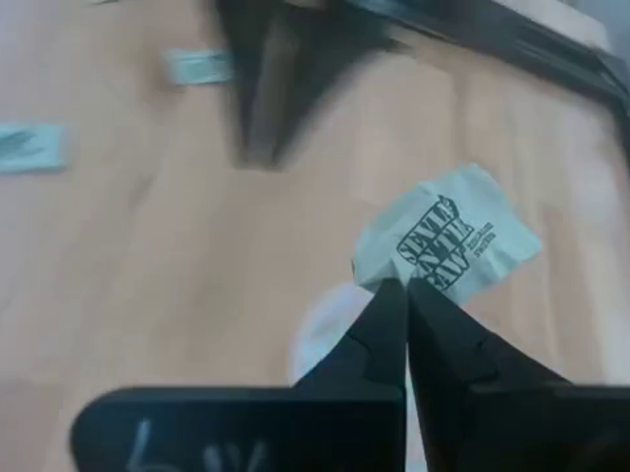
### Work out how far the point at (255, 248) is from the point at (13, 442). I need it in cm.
15.7 centimeters

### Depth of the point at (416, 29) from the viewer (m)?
0.456 meters

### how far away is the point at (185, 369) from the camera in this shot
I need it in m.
0.246 meters

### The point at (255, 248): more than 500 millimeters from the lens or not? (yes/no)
no

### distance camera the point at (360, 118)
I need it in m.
0.375 meters

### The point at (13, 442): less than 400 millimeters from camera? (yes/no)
yes

